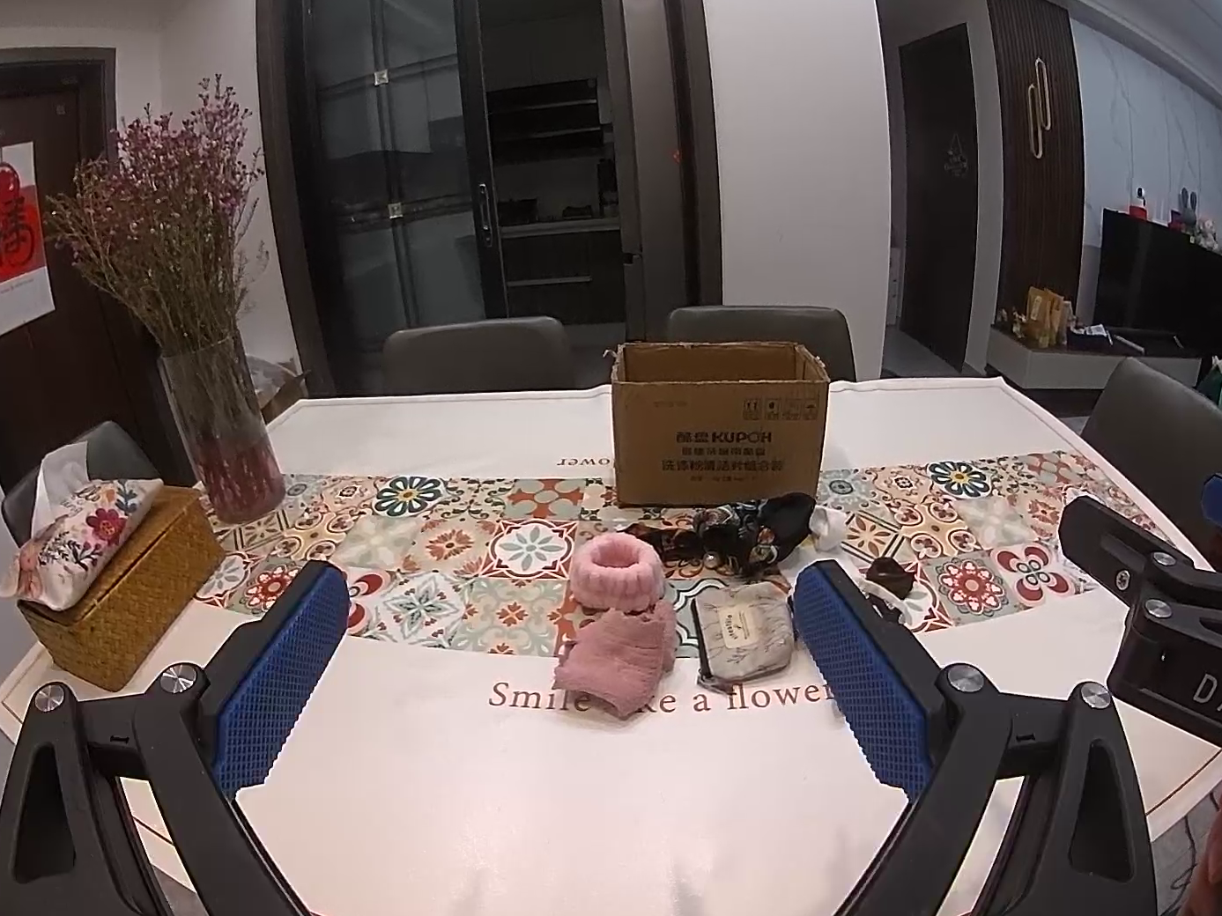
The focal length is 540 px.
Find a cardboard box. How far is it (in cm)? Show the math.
Position in the image: (707, 421)
Opposite edges: (613, 425), (825, 422)
Size in pixels = sqrt((825 - 613)^2 + (425 - 422)^2) = 212 px
Actual size ≈ 22.8 cm
Distance from the camera = focal length * actual size / size in pixels = 540 * 22.8 / 212 = 58.1 cm
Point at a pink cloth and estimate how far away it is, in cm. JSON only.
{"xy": [618, 656], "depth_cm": 38.1}
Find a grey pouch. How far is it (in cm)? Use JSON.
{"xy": [741, 624], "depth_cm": 41.9}
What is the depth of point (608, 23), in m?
1.534
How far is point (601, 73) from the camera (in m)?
3.154
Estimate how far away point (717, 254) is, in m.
1.611
